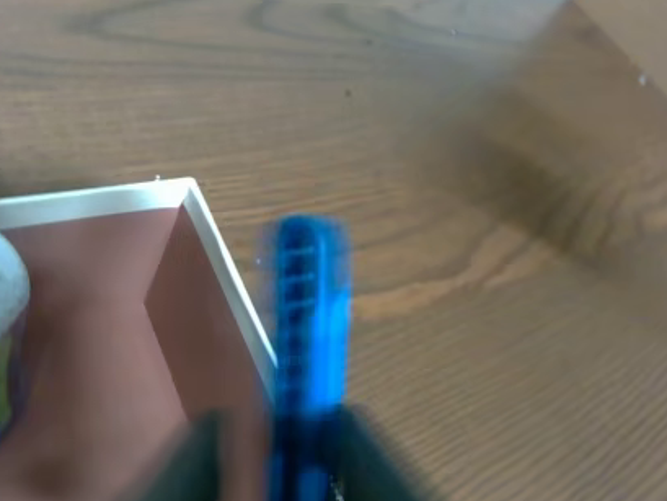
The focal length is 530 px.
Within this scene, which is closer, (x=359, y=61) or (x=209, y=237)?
(x=209, y=237)

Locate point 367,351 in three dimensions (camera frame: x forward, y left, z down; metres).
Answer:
(0.284, -0.017, 0.053)

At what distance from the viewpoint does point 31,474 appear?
18.1cm

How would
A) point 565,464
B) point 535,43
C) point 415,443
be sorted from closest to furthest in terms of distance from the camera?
point 415,443 → point 565,464 → point 535,43

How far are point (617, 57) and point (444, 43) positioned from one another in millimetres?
312

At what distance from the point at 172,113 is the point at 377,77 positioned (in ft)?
0.628

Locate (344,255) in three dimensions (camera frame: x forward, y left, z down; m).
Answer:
(0.314, -0.005, 0.003)

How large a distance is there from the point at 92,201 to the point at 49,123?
147 mm

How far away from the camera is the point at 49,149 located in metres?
0.260

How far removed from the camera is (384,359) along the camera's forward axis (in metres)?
0.287

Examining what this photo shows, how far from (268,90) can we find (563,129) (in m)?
0.310

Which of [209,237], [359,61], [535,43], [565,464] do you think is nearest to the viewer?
[209,237]

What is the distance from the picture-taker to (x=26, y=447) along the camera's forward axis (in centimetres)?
18.5

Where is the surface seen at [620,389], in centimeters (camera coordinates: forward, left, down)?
(36.0, -18.0, 8.8)

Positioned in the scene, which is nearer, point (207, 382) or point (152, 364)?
point (207, 382)

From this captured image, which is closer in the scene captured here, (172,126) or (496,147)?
(172,126)

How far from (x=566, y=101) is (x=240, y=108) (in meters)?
0.379

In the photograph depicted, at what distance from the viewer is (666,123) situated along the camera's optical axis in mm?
652

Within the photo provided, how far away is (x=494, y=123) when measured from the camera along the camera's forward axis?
0.480 meters

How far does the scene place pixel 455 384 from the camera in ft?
0.985

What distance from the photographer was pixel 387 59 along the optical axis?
1.515ft

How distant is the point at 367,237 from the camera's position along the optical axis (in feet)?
1.086

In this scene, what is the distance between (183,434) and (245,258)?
20.3 centimetres
